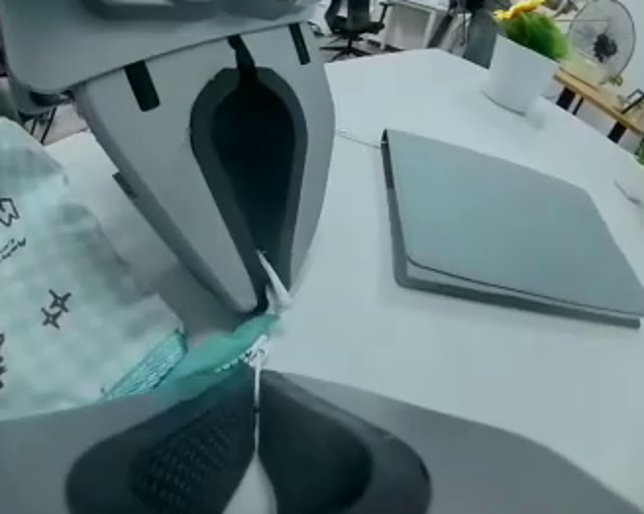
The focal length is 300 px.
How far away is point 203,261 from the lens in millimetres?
106

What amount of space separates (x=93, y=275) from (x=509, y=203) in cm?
25.6

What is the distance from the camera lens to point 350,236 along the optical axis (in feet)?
0.56

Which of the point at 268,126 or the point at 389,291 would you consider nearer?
the point at 268,126

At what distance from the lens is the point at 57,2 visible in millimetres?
43

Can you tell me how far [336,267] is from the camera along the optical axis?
0.15 m

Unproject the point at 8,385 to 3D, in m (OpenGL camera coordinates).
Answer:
(-0.095, -0.045, -0.059)

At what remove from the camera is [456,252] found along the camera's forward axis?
0.515 ft

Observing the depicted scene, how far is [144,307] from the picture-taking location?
0.10 m

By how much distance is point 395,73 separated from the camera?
399 mm

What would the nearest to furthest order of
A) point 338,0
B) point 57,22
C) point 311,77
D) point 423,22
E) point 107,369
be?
point 57,22 < point 107,369 < point 311,77 < point 338,0 < point 423,22

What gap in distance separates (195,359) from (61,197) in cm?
10.9

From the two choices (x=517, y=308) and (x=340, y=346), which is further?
(x=517, y=308)

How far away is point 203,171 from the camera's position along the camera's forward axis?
9.6cm

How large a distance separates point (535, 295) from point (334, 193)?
0.435 ft

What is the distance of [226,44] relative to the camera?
0.292 ft

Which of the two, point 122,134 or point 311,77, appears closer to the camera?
point 122,134

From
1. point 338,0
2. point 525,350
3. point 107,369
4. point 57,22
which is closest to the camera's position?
point 57,22

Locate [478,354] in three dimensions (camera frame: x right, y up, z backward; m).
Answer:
(0.077, -0.048, -0.139)

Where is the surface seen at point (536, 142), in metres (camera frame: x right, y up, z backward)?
(0.292, 0.143, -0.346)

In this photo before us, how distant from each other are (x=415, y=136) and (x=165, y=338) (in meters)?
0.23

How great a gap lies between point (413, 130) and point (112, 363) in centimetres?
30.0

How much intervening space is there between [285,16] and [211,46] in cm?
3.6
